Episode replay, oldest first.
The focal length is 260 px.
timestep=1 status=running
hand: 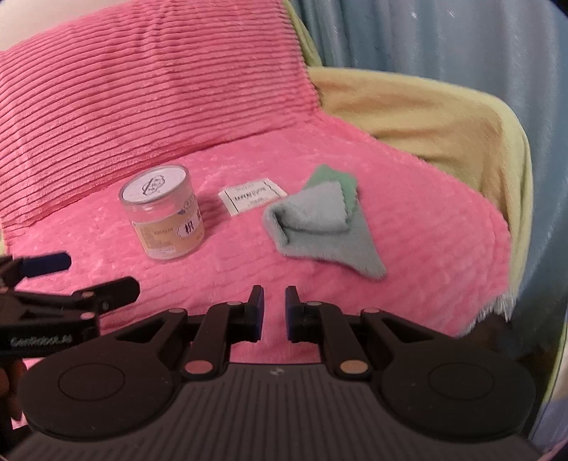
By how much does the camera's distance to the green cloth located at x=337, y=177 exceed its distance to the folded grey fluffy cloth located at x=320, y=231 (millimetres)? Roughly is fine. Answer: 68
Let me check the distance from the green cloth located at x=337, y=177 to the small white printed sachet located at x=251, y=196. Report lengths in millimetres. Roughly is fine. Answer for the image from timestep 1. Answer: 116
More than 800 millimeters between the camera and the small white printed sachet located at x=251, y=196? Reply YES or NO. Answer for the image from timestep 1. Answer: NO
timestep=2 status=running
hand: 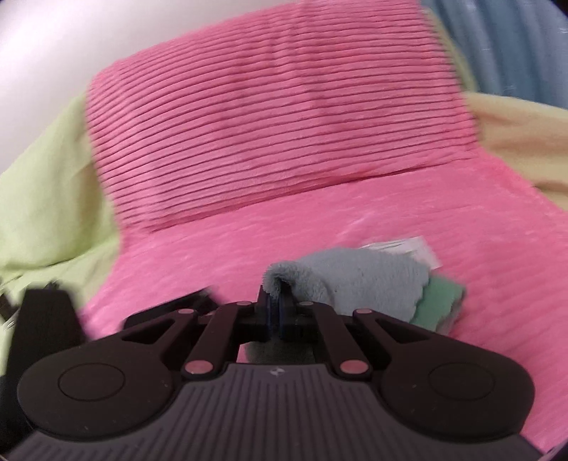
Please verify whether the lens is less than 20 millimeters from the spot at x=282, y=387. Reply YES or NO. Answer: NO
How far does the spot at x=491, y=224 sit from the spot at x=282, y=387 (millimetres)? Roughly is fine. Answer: 315
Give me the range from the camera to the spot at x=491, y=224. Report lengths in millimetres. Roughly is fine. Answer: 233
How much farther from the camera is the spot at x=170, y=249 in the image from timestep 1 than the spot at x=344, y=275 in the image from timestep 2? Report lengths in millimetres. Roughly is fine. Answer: 116
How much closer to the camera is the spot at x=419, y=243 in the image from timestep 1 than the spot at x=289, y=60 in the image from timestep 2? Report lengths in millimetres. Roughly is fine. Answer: 181
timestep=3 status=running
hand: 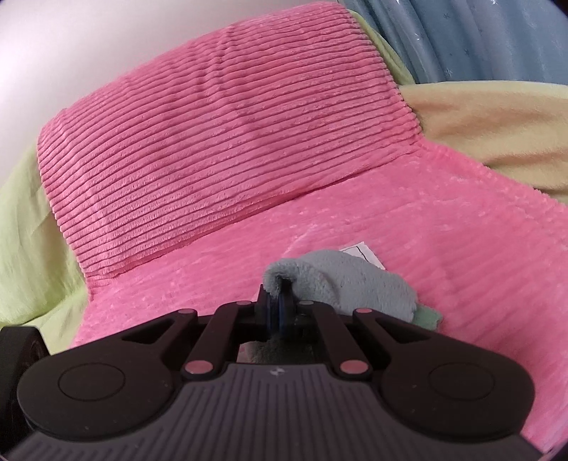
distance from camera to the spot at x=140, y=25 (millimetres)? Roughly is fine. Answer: 491
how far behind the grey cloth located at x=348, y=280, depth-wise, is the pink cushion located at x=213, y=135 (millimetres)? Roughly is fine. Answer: 318
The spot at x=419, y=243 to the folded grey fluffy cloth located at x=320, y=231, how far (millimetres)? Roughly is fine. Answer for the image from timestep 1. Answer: 114
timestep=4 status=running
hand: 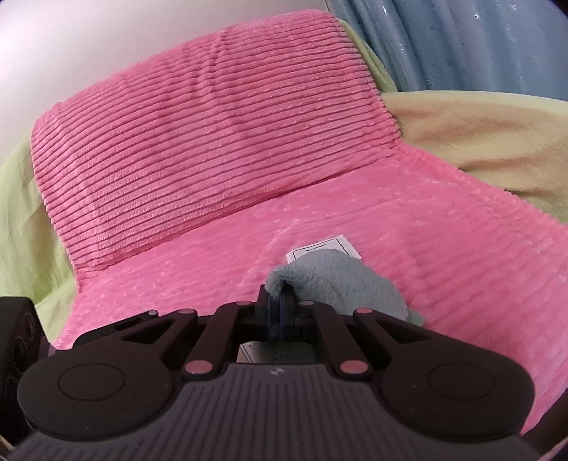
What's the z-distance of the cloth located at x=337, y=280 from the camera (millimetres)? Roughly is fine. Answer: 132
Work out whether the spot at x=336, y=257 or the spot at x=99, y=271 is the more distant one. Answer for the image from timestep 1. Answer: spot at x=99, y=271
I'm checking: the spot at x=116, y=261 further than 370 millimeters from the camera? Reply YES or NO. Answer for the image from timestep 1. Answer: NO
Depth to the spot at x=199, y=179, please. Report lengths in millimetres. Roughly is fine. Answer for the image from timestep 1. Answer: 410
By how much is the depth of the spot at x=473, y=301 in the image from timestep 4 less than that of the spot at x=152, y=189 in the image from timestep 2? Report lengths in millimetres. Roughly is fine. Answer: 281
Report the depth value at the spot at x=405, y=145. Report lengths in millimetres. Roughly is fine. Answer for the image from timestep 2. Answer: 466
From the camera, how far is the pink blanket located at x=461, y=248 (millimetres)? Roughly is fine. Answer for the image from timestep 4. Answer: 229
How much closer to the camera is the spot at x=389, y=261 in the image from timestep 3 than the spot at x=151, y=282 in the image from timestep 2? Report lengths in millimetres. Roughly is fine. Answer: 130
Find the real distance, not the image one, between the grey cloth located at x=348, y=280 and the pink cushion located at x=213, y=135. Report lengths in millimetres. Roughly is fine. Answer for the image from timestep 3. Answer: 403
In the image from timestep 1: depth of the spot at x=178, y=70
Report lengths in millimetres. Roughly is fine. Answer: 444
